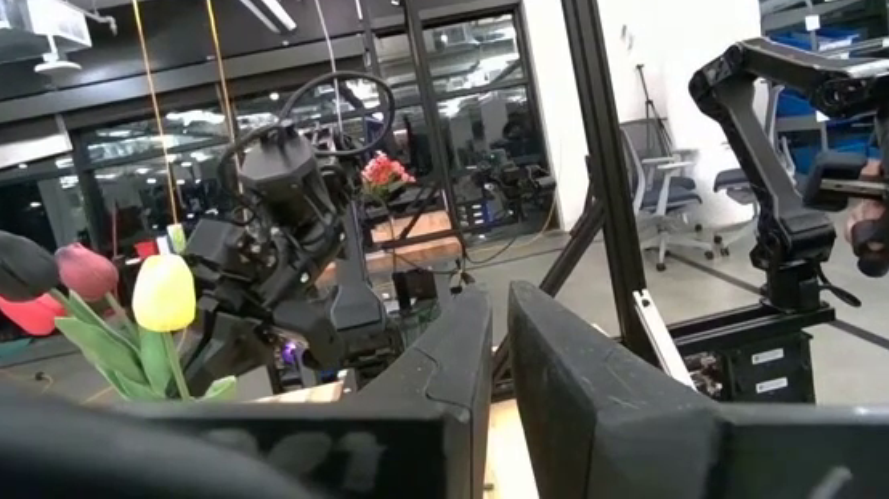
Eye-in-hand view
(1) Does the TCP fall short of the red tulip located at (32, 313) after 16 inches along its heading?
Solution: no
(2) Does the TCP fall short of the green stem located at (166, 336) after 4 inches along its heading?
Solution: yes
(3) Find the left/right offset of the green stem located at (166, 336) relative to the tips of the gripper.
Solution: left: 8.8 inches
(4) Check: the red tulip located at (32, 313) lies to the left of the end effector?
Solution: yes
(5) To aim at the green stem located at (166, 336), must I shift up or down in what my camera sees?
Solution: down
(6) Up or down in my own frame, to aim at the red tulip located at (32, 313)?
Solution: down
